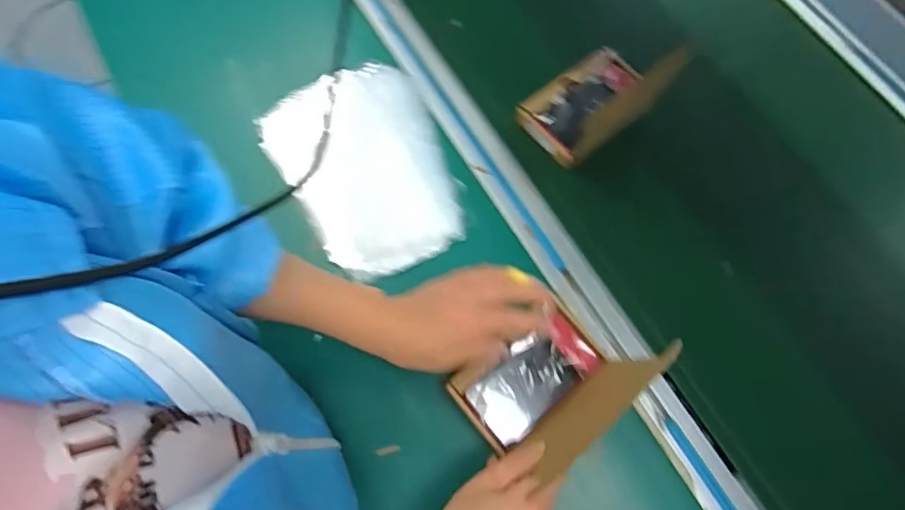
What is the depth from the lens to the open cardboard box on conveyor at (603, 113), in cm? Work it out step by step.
Opposite edges: (547, 152), (687, 45)
Real span parallel to the image plane ≈ 18.0 cm
Apparent span = √((687 - 547)² + (152 - 45)²) = 176 px
Focal length ≈ 540 px
Distance from the camera = focal length · real span / apparent span = 540 · 18.0 / 176 = 55.2 cm
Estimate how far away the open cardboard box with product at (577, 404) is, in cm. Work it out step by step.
Opposite edges: (540, 479), (679, 339)
Real span parallel to the image plane ≈ 16.3 cm
Apparent span = √((679 - 540)² + (479 - 339)²) = 197 px
Distance from the camera = focal length · real span / apparent span = 540 · 16.3 / 197 = 44.7 cm
